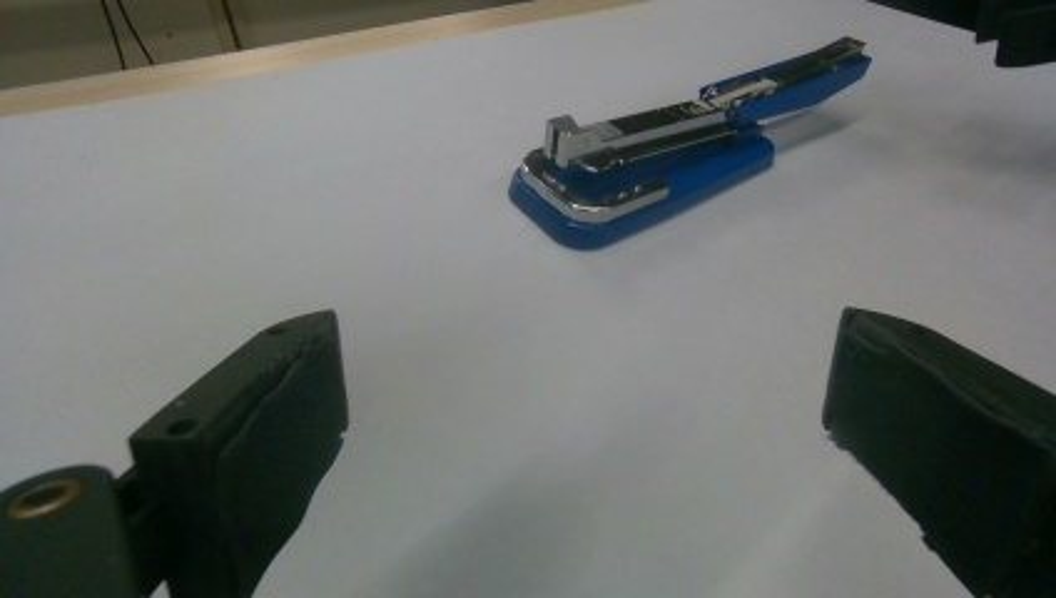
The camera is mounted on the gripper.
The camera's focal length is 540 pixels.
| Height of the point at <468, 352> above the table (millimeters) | 0 |
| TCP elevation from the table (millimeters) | 54 |
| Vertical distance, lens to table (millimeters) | 140 |
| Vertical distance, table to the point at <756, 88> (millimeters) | 31 |
